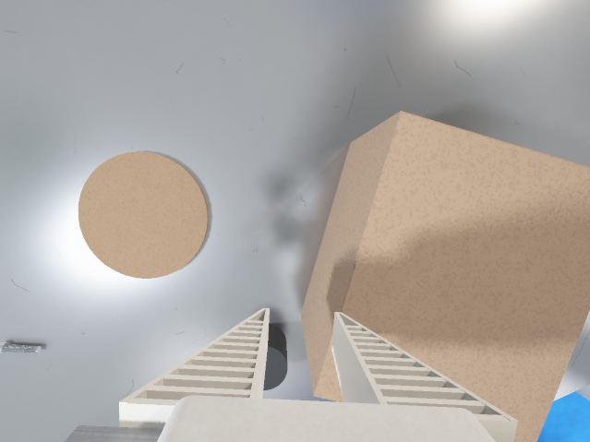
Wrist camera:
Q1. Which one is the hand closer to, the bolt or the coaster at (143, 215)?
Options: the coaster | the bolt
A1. the coaster

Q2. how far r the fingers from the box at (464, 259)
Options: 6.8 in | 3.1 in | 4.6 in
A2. 3.1 in

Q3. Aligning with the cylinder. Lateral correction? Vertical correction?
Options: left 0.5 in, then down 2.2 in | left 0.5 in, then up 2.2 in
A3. left 0.5 in, then down 2.2 in

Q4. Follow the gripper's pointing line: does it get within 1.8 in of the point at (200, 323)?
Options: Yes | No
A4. No

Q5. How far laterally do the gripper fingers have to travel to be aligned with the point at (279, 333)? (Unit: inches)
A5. Left 0.4 in.

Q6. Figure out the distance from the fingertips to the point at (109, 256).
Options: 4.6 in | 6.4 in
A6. 6.4 in

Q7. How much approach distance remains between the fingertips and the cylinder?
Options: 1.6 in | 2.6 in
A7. 2.6 in

